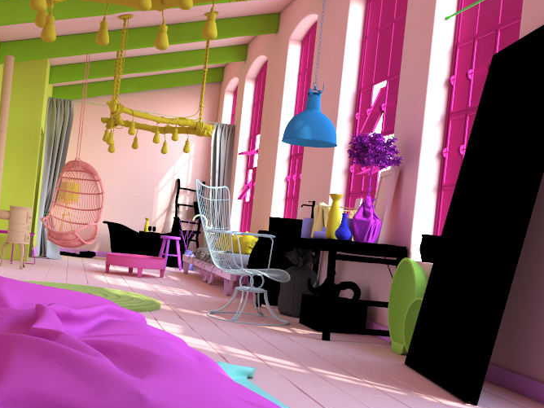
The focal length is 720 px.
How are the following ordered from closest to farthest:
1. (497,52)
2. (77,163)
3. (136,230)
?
(497,52) → (77,163) → (136,230)

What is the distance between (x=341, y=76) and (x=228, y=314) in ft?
9.86

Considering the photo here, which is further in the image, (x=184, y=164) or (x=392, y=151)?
(x=184, y=164)

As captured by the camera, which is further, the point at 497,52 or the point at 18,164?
the point at 18,164

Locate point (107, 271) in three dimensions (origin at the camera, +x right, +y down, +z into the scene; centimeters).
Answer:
(-238, 98, 1031)

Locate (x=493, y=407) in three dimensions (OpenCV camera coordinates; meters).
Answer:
(1.19, 1.09, 3.93)

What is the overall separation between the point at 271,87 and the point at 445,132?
5.22 m

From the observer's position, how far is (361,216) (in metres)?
6.14

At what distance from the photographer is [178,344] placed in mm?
2570

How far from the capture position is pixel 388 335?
5935 mm

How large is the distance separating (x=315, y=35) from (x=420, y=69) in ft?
12.8

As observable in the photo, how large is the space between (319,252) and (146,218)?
248 inches

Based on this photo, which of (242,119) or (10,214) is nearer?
(10,214)

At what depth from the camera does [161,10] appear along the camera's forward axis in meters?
5.23

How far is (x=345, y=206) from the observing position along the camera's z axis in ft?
26.5

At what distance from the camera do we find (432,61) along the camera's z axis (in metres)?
6.12

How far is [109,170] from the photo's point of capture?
14.4 metres

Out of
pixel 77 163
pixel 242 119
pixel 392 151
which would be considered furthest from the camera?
pixel 242 119

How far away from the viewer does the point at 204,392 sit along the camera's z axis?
6.44ft

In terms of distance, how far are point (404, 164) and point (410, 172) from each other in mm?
160

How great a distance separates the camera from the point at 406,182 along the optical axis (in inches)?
246

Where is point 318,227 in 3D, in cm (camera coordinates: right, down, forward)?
(44, 22, 685)

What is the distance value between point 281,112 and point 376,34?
8.89 feet
